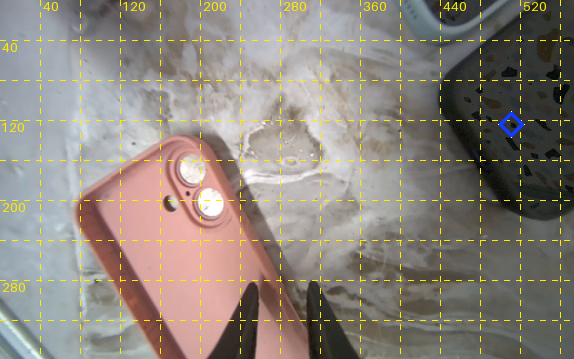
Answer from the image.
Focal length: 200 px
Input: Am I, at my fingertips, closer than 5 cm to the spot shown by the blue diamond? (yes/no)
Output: No
